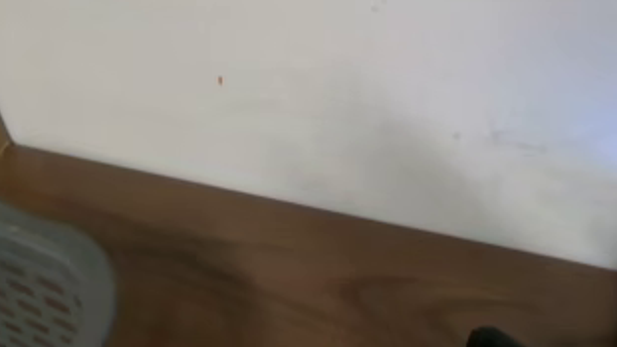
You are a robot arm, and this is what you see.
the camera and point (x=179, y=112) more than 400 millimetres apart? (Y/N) Y
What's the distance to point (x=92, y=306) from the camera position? 361 millimetres
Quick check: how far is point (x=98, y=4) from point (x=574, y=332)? 575 millimetres
